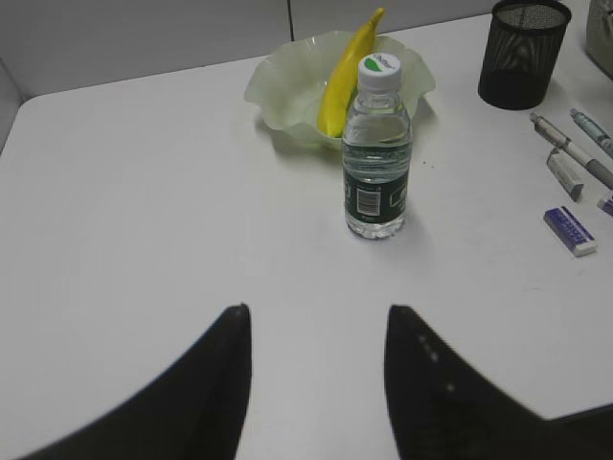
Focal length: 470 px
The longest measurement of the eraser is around 5.0 cm.
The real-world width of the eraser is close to 2.3 cm.
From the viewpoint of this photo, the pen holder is 52.3 cm away.
